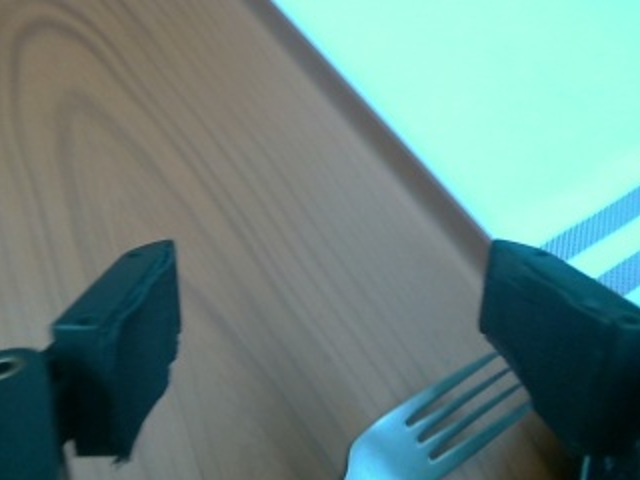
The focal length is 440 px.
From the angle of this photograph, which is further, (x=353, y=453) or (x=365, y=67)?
(x=365, y=67)

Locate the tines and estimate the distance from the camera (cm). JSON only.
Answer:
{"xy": [439, 421], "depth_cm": 14.8}

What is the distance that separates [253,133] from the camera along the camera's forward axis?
0.205 m

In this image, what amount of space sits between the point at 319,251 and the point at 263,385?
5.7 cm

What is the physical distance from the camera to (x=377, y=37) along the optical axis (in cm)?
25.2

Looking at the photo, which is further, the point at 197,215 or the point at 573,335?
the point at 197,215

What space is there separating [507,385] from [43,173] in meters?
0.205

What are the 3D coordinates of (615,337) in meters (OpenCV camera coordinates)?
(0.042, 0.014, 0.065)

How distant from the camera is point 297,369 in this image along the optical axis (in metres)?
0.153

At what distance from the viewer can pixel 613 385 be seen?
0.067 metres

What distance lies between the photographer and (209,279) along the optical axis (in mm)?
166

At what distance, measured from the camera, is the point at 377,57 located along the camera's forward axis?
0.799 ft

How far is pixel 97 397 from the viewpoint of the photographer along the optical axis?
0.064 metres

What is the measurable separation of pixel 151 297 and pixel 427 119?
0.600ft

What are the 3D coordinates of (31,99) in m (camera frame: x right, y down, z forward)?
(-0.142, -0.069, 0.203)

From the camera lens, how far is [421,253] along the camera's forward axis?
0.181 metres

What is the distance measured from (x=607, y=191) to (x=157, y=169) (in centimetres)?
20.7
